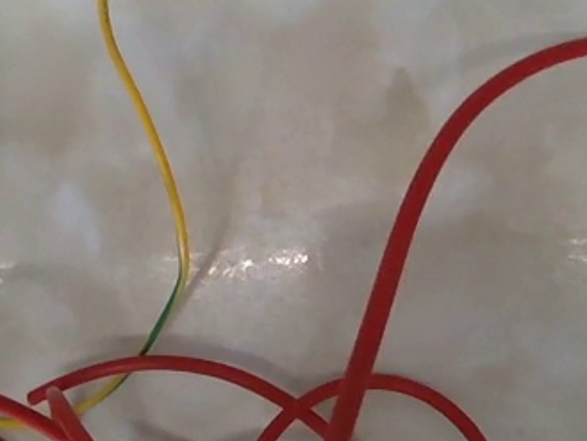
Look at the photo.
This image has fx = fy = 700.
Q1. Distance of the surface at [286, 25] from camera < 0.2 m? True or false?
A1. true

Q2. Distance of the surface at [454, 227] from camera < 0.08 m? True or false?
A2. false

Q3. Distance of the surface at [330, 138] from camera < 0.069 m? True or false?
A3. false

Q4. Distance of the surface at [320, 175] from camera < 0.07 m? True or false?
A4. false

Q5. Distance of the surface at [191, 243] from camera < 0.081 m? True or false?
A5. false

Q6. Distance of the surface at [372, 20] from camera < 0.06 m? True or false?
A6. false

